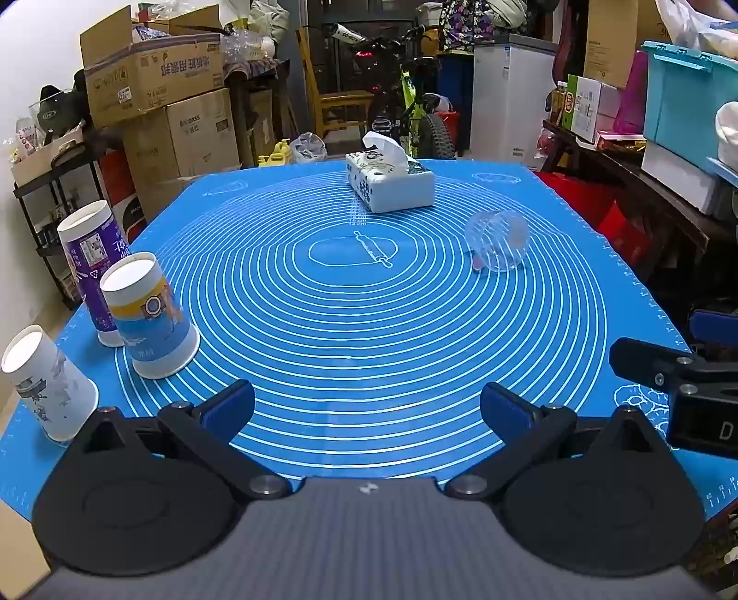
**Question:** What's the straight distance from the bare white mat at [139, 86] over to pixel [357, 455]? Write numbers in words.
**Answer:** can't see any bare white mat

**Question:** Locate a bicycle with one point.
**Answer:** [411, 106]

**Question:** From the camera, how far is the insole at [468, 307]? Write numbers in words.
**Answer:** not in this picture

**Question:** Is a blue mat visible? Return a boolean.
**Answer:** true

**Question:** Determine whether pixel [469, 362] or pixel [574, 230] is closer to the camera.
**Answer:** pixel [469, 362]

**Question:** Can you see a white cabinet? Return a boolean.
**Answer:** true

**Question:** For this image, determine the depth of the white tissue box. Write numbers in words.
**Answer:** forty-two centimetres

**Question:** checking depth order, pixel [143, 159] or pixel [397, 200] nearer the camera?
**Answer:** pixel [397, 200]

